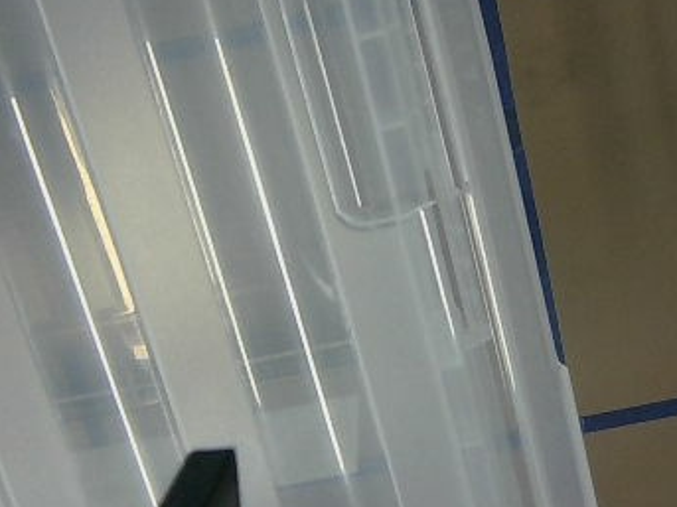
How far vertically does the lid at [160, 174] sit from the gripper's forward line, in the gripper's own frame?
Looking through the wrist camera, the vertical separation between the gripper's forward line and the lid at [160, 174] is 21 millimeters up.
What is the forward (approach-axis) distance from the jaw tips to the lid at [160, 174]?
The along-axis distance from the fingertips to the lid at [160, 174] works out to 194 millimeters.
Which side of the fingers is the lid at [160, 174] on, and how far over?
Laterally, the lid at [160, 174] lies away from the gripper tips by 121 millimeters to the left.
